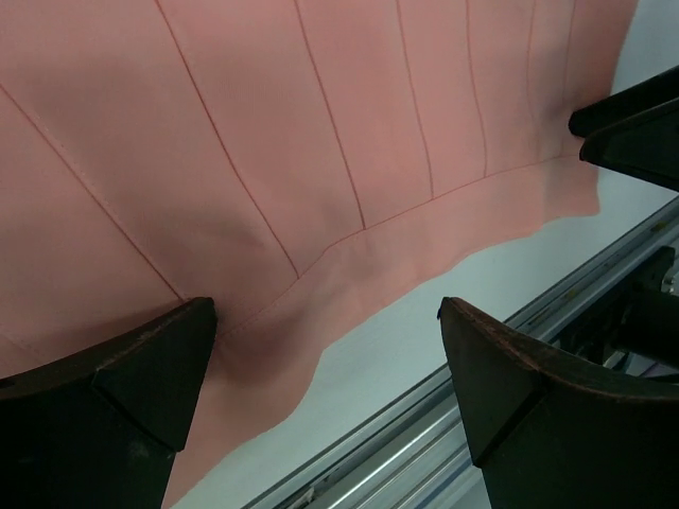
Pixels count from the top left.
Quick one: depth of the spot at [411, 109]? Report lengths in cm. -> 18.8 centimetres.
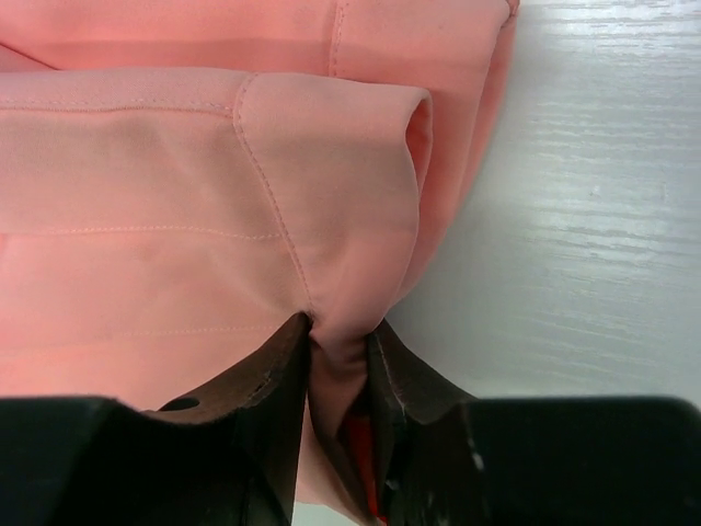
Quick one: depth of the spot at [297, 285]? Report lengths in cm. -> 13.4 centimetres.
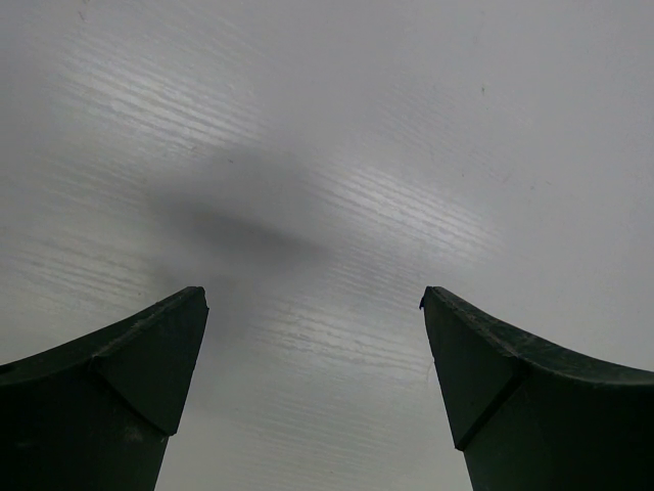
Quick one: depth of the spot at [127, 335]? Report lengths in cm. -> 9.7 centimetres.
